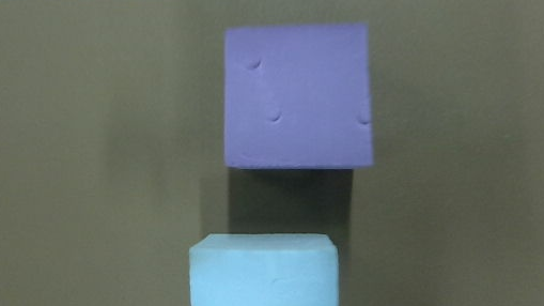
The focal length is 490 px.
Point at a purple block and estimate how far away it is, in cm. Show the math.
Location: (296, 80)
Edge pixels: (225, 99), (368, 95)
Span in the image = √((368 - 225)² + (99 - 95)²) = 143 px
Physical span ≈ 6.1 cm
Distance from the camera = focal length × physical span / span in the image = 490 × 6.1 / 143 = 20.9 cm
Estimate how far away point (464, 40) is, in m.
0.26
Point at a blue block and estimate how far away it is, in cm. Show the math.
Location: (263, 289)
Edge pixels: (190, 292), (337, 292)
Span in the image = 337 - 190 = 147 px
Physical span ≈ 5.9 cm
Distance from the camera = focal length × physical span / span in the image = 490 × 5.9 / 147 = 19.7 cm
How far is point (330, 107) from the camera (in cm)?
20.9
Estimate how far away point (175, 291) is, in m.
0.27
